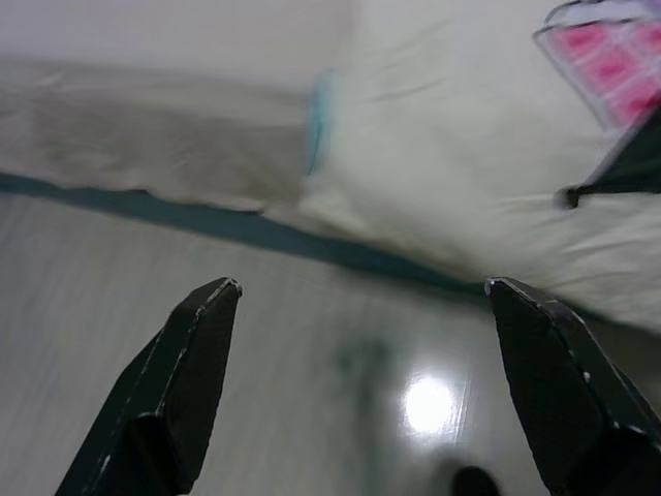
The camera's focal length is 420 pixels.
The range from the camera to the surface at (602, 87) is 26.3 centimeters.
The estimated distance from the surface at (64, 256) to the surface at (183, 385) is 97.5 centimeters.
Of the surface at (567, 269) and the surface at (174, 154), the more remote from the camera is the surface at (174, 154).
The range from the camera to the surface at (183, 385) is 7.4 centimeters.
